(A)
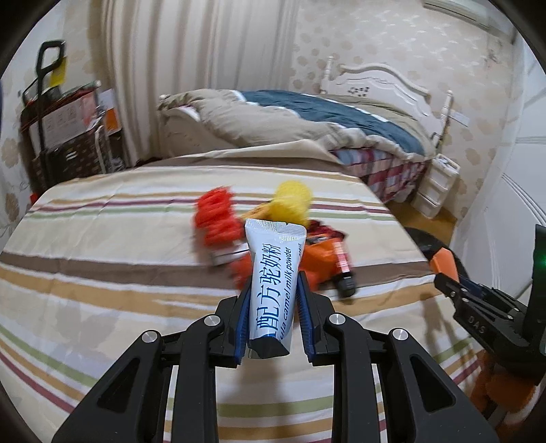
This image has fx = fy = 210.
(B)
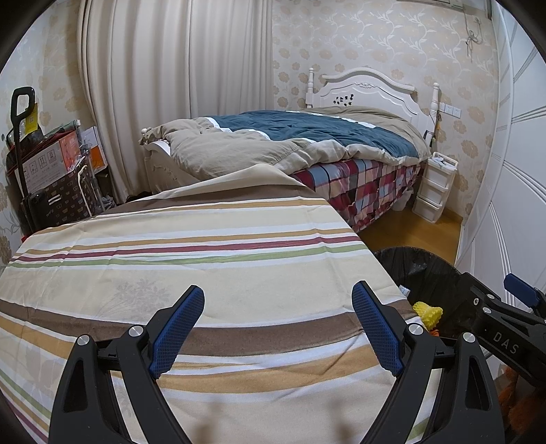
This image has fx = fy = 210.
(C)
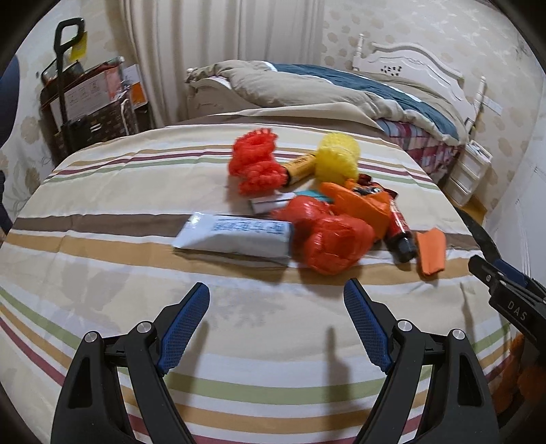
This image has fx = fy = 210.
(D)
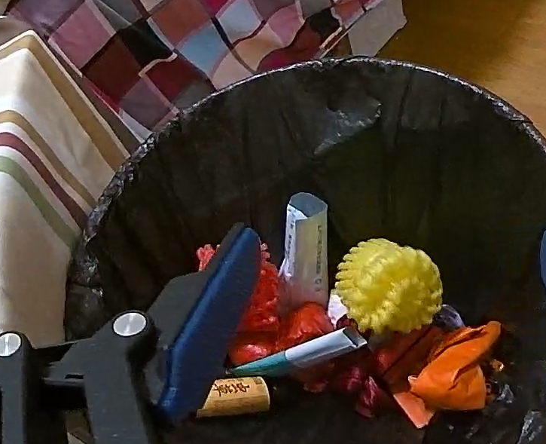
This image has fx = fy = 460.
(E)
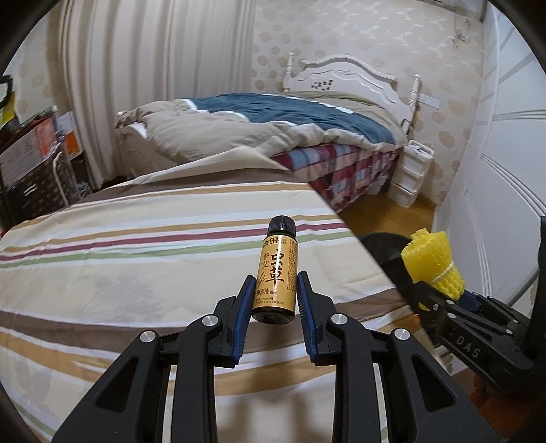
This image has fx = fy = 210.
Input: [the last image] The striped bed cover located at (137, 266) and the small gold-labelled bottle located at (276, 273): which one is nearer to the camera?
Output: small gold-labelled bottle
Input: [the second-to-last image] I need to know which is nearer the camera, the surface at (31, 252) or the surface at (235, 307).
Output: surface at (235, 307)
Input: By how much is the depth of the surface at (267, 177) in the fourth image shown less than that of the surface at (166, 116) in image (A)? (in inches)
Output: 35.1
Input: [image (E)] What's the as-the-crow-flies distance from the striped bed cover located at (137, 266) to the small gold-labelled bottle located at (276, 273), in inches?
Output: 7.2
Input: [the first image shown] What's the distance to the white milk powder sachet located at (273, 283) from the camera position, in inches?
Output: 3.7
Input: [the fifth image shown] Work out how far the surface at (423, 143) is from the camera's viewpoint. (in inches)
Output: 59.9
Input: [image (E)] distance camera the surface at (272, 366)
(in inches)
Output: 5.6
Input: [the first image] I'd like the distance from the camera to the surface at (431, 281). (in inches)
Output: 8.9
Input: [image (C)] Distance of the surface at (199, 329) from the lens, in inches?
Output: 4.7
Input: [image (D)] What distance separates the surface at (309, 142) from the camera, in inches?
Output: 11.6
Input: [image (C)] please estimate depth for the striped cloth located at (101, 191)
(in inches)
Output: 8.2
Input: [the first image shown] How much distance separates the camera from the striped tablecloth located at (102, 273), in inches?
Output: 6.9
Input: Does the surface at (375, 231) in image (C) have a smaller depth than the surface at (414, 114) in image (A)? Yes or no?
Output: Yes.
